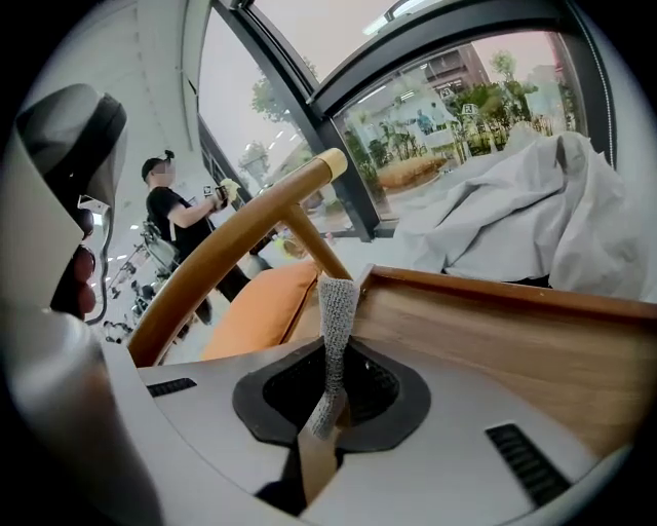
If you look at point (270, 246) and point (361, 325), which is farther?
point (270, 246)

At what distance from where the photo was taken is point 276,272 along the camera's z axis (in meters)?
0.60

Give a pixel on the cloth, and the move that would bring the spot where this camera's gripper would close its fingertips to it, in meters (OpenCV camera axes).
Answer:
(336, 307), offset (0.007, -0.026, -0.018)

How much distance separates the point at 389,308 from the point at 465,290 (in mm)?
66

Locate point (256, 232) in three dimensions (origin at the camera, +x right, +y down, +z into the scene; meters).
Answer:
(-0.057, -0.020, 0.102)

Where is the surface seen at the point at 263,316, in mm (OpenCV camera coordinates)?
(-222, 170, 432)

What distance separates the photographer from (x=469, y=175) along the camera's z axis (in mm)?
419

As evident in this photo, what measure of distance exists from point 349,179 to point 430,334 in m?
0.69

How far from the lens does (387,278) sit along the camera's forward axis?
153 mm

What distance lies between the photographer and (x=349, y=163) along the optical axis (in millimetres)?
630

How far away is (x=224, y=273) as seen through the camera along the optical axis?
92 millimetres

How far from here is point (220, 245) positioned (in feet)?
0.28

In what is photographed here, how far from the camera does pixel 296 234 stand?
0.426 ft

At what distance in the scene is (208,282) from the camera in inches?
3.31

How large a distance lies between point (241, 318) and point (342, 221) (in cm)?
83.0

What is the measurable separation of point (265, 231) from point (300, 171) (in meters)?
0.06

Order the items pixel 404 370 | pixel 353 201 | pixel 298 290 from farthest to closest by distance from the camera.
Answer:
pixel 353 201 → pixel 298 290 → pixel 404 370

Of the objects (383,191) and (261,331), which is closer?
(261,331)
